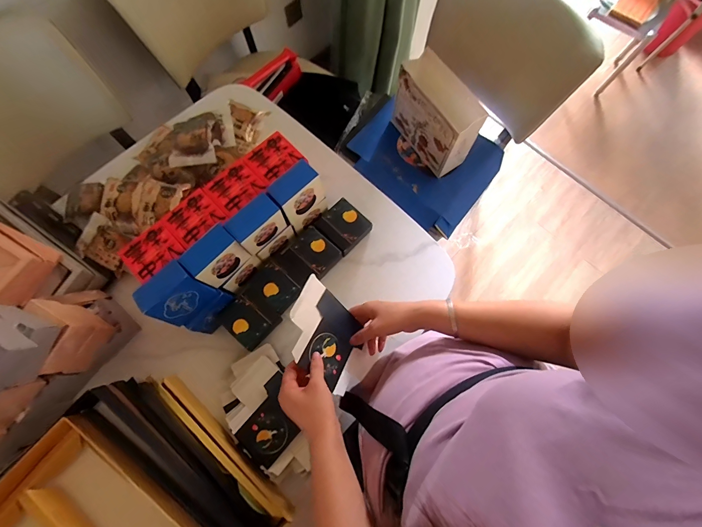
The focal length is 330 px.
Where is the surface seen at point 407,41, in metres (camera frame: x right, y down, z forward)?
(0.220, -0.865, 1.280)

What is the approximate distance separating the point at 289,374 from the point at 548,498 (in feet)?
1.13

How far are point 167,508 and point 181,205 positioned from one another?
0.44 m

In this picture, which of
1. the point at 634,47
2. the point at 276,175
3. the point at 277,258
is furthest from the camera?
the point at 634,47

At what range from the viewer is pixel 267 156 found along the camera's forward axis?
1.922 feet

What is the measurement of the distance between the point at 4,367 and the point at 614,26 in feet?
7.16

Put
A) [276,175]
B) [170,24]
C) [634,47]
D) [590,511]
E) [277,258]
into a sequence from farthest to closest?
[634,47], [170,24], [277,258], [276,175], [590,511]

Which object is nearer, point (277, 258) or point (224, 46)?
point (277, 258)

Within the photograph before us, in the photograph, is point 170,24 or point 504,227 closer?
point 170,24

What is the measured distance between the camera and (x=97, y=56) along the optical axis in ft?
2.92

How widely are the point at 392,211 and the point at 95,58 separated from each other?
0.91m

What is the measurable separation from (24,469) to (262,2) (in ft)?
4.42

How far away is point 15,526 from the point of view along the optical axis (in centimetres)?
45.2

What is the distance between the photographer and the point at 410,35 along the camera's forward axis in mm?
1281

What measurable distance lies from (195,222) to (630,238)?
5.499 feet

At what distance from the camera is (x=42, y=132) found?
33.34 inches

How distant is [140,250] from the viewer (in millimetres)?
536

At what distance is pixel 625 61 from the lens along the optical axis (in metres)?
1.56

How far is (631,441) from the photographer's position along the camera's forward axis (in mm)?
199

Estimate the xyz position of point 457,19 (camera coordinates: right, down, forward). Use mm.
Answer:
(331, -759, 1024)

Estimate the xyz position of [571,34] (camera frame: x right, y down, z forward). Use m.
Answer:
(0.528, -0.549, 0.787)

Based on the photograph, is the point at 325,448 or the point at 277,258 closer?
the point at 325,448

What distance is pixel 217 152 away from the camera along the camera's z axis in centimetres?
68.8
